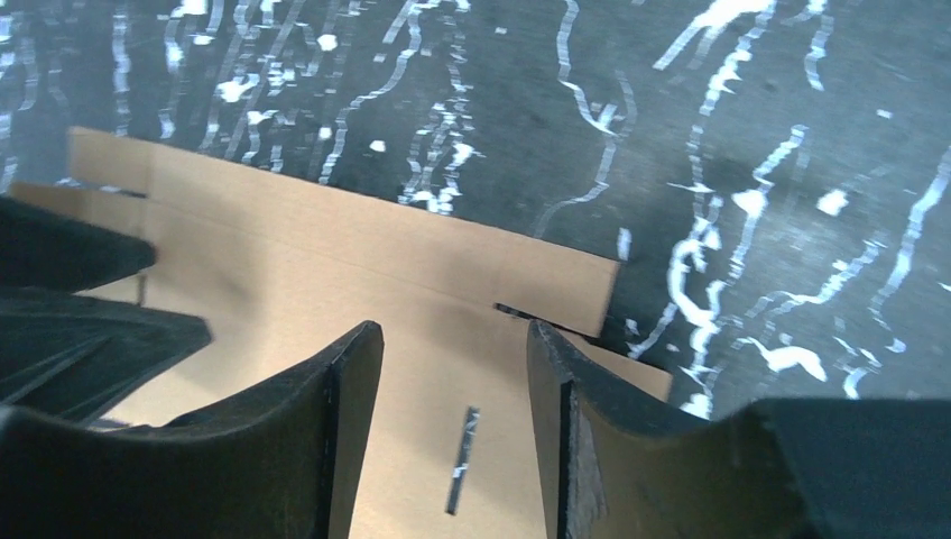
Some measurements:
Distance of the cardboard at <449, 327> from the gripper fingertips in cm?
4.1 centimetres.
